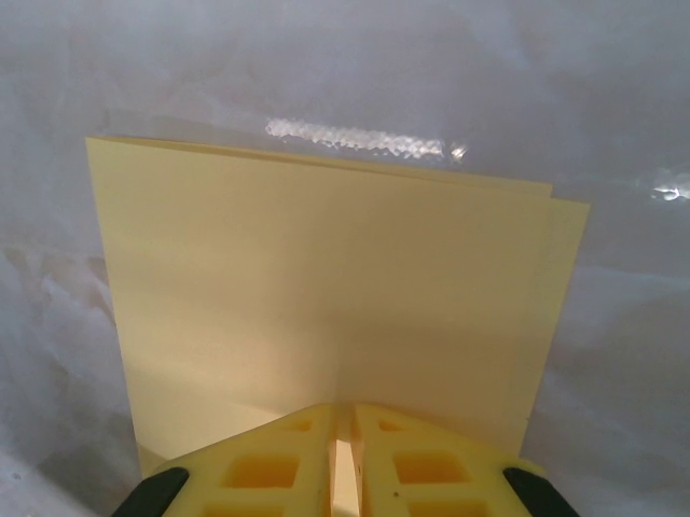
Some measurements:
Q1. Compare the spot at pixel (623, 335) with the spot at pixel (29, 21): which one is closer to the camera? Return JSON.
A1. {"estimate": "spot at pixel (623, 335)"}

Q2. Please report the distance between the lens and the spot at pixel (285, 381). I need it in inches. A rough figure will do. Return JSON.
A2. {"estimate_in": 4}

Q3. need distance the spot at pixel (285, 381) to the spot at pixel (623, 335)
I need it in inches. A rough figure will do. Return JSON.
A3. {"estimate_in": 3}

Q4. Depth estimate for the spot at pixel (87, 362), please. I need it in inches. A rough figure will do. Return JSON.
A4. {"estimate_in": 5}

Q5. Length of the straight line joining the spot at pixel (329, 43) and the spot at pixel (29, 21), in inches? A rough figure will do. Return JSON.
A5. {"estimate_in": 3}

